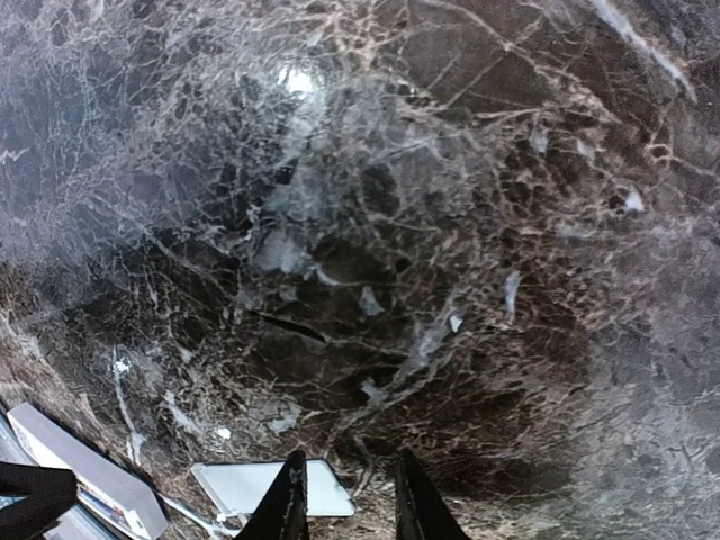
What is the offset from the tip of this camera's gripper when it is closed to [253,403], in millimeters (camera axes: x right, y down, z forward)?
(-29, -13, 14)

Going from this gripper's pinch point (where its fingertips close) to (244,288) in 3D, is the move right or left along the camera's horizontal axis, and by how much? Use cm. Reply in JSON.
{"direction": "left", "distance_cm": 2.7}

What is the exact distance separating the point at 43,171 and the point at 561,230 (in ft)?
0.590

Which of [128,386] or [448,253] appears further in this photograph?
[128,386]

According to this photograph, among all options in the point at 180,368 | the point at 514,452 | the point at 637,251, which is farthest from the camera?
the point at 180,368

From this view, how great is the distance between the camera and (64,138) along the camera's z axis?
0.364ft

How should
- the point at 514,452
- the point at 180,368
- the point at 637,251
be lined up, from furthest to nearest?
1. the point at 180,368
2. the point at 514,452
3. the point at 637,251

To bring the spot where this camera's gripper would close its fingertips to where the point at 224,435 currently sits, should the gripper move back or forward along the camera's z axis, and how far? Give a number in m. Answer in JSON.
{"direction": "forward", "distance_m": 0.024}

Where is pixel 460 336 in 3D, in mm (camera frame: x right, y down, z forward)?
(24, 14, 80)

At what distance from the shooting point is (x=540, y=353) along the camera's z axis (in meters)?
0.075

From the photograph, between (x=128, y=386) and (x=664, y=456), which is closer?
(x=664, y=456)

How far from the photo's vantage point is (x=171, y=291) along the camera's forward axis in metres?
0.107

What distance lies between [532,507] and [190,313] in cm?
11.3

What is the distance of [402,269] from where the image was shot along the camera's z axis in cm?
8.1

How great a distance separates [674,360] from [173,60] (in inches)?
5.68

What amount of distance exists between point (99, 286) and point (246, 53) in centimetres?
9.8

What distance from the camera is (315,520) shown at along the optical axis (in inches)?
2.46

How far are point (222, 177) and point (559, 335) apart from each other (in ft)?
0.282

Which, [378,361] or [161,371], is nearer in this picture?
[378,361]

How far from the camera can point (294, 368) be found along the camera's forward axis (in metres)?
0.098

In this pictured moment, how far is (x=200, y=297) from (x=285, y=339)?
0.092 ft

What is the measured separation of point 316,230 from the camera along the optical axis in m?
0.085

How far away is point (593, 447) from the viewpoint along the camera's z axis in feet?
0.246

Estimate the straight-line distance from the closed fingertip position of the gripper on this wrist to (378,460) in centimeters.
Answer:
0.8

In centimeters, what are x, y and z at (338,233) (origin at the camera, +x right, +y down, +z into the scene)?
(-0.3, -0.8, 8.3)

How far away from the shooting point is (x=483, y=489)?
3.49 inches

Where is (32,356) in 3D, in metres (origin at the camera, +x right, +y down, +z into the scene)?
(-0.190, 0.051, 0.172)
